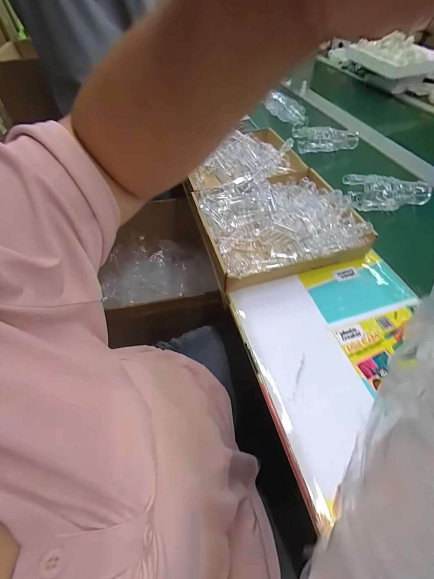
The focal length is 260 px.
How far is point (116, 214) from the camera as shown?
240mm

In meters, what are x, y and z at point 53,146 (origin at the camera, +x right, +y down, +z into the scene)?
(-0.124, -0.108, 0.195)

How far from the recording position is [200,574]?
0.313 meters

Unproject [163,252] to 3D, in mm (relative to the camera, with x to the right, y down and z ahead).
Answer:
(-214, -150, 1037)

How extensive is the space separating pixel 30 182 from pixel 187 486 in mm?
356

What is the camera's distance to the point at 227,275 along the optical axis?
46.0 centimetres

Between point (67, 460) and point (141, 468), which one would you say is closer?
point (67, 460)

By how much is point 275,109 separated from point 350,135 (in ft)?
1.066

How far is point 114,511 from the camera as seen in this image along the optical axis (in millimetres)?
192

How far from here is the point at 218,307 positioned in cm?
62.0

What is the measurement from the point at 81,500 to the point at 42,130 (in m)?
0.273

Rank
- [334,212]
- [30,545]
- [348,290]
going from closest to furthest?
[30,545] → [348,290] → [334,212]

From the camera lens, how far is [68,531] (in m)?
0.170

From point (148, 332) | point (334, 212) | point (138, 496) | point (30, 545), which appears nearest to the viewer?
point (30, 545)

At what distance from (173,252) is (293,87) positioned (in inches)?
37.70

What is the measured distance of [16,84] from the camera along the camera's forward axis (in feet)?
2.961

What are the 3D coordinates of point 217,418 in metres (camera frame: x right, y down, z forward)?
(0.001, 0.221, 0.443)

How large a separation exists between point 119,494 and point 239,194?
55.4 centimetres

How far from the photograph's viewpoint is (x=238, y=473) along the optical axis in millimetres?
396

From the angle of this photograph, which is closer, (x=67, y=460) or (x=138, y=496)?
(x=67, y=460)

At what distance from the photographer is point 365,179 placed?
64.5 cm

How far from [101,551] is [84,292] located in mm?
195

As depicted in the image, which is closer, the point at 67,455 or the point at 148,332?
the point at 67,455
